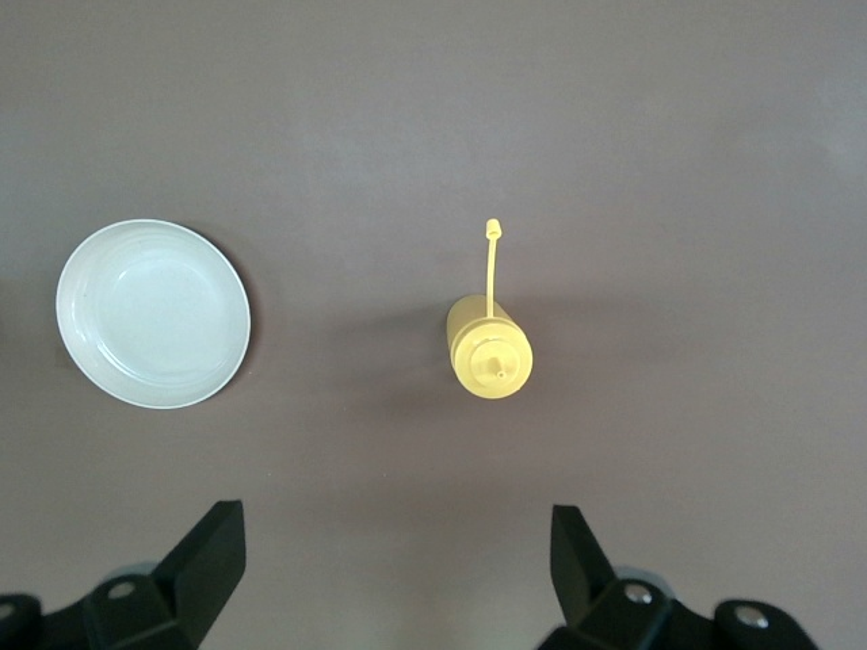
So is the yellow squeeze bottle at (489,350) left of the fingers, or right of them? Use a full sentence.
The side of the gripper that the yellow squeeze bottle at (489,350) is on is the right.
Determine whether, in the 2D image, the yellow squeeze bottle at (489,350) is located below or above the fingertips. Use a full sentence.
The yellow squeeze bottle at (489,350) appears above the fingertips in the 2D image.
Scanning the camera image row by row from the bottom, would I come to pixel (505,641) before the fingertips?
Yes.
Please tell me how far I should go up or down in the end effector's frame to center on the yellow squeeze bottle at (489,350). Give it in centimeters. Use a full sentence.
According to the wrist camera, the yellow squeeze bottle at (489,350) sits relative to the claw's center line at 1.5 centimeters up.
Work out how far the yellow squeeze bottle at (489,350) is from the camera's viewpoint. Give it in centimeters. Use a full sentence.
The depth at the yellow squeeze bottle at (489,350) is 40.0 centimeters.
